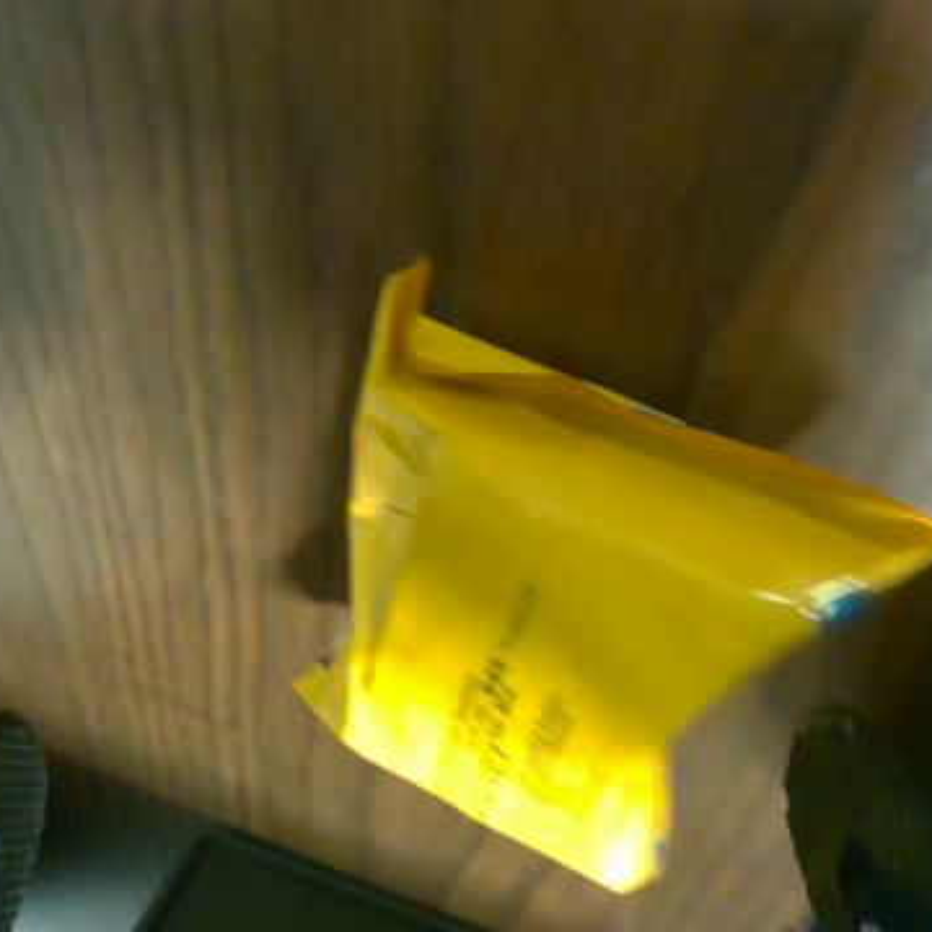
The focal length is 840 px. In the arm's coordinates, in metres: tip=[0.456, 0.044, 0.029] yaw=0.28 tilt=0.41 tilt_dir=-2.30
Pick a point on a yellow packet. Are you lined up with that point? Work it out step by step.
Yellow packet: pixel (604, 555)
Where the gripper would land: (428, 721)
Offset right in the picture ≈ 0.016 m
Offset up in the picture ≈ 0.029 m
Picture right, in the arm's axes = (cos(yaw), sin(yaw)) = (cos(0.28), sin(0.28)) = (0.961, 0.276)
Picture up, in the arm's axes = (-sin(yaw), cos(yaw)) = (-0.276, 0.961)
Move = offset right × picture right + offset up × picture up = 0.016 × (0.961, 0.276) + 0.029 × (-0.276, 0.961) = (0.007, 0.032) m
New position = tip + move = (0.456, 0.044) + (0.007, 0.032) = (0.463, 0.076) m
Length of the move = √(0.007² + 0.032²) = 0.033 m
Lined up (within 0.02 m)? 0.033 ≥ 0.02, so no
